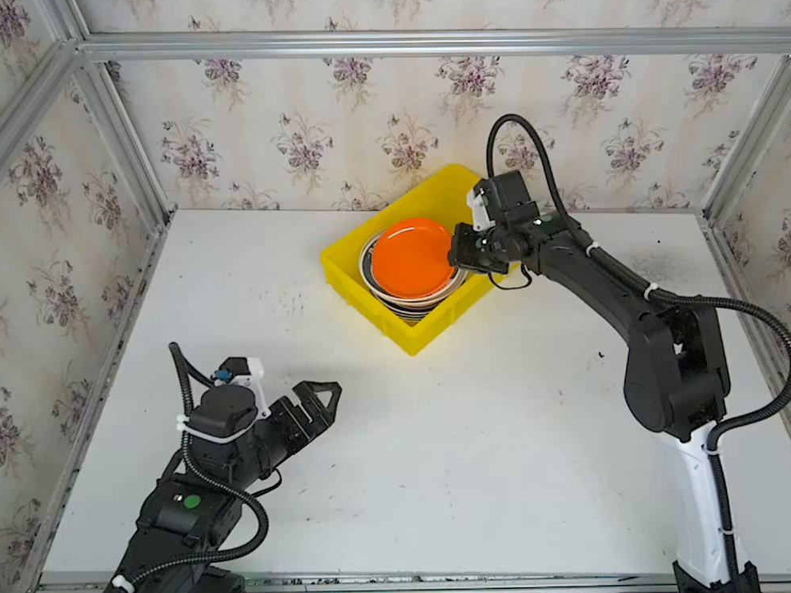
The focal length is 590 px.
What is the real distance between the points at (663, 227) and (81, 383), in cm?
115.3
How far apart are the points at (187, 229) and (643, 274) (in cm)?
93.3
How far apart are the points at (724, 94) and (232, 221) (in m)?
1.012
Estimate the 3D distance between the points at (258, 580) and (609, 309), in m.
0.599
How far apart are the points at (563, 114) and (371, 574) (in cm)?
87.0
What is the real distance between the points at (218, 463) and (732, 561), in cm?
56.8
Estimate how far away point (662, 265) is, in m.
1.161
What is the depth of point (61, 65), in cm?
88.7
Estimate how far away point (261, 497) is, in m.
0.709
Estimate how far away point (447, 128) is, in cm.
115.8
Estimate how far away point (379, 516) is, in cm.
83.8
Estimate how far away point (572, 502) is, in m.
0.866
